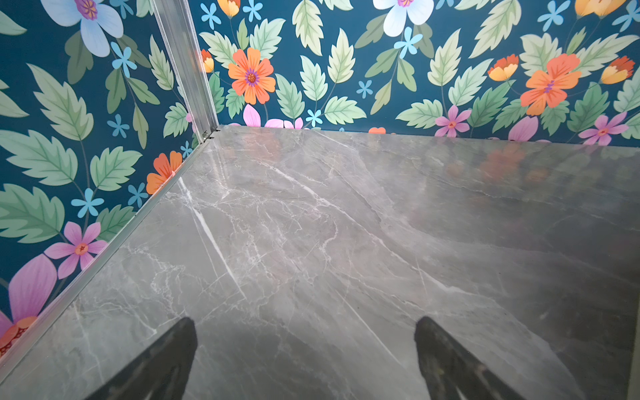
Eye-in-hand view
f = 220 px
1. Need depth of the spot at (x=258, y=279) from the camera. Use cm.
20.5 centimetres.
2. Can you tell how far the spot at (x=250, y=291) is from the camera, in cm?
19.7 centimetres.
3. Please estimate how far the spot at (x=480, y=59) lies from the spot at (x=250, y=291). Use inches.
17.2 inches.
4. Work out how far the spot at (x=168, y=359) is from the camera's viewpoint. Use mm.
75 millimetres.
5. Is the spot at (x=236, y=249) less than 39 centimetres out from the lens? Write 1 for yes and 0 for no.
1
